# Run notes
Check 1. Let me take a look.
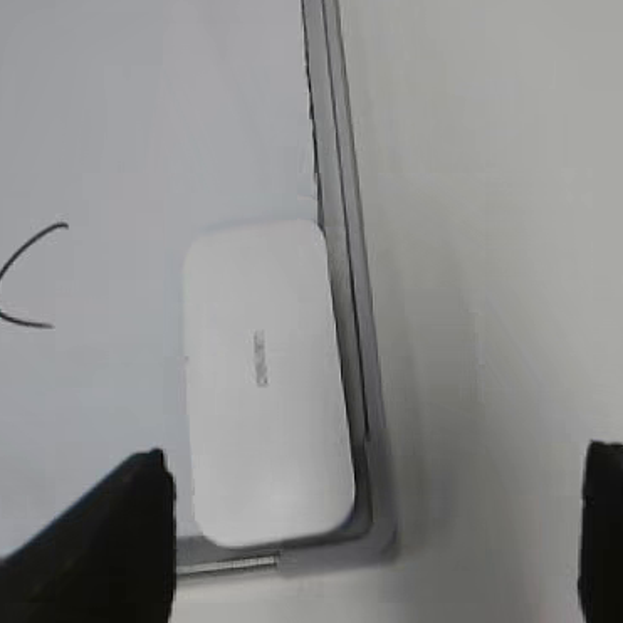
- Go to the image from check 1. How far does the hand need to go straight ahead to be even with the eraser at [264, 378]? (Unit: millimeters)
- 191 mm in the pointing direction.
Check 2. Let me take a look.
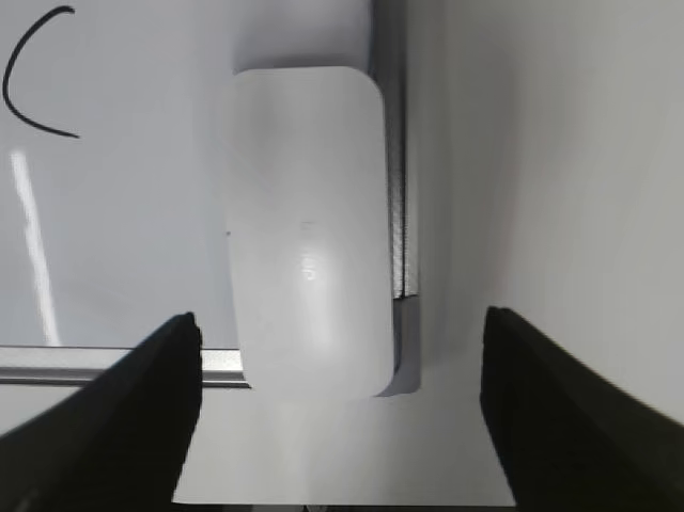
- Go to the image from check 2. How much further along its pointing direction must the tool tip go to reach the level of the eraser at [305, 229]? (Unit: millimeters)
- Close to 94 mm.
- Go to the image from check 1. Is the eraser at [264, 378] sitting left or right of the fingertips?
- For the eraser at [264, 378], it's left.
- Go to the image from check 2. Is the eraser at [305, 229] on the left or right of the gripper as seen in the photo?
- Left, that's it.
